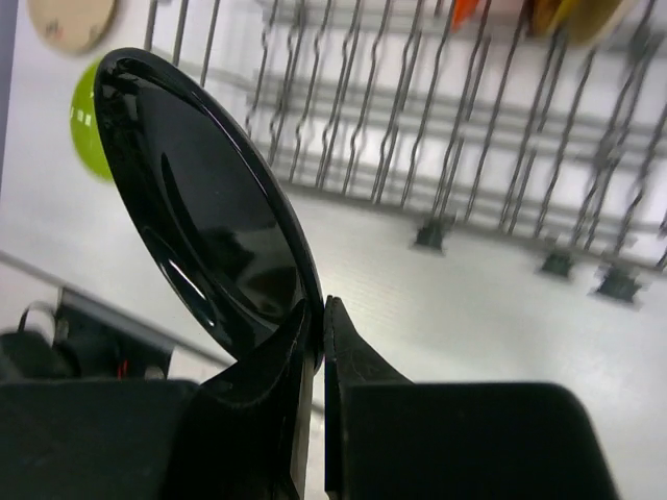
Question: What's the depth of pixel column 4, row 296 in this frame? A rough figure will do.
Answer: ~61 cm

Question: Relative to pixel column 194, row 184, how far back does pixel column 232, row 34 sit? A rough figure will do.
Answer: ~25 cm

Question: Need depth of pixel column 64, row 328 from the camera. A rough figure will do.
Answer: ~56 cm

Question: How do pixel column 9, row 149 and pixel column 363, row 288 compare, which is closer to the camera?
Answer: pixel column 363, row 288

Question: Along the viewing direction, how far away is pixel column 443, row 367? A rough figure will do.
Answer: ~38 cm

Question: Distance between pixel column 64, row 328 and pixel column 194, row 184 please
A rough figure will do.
Answer: ~51 cm

Question: If you measured straight from pixel column 4, row 296 to pixel column 9, row 149 with a ruler, what would you get? A rough figure will do.
Answer: ~22 cm

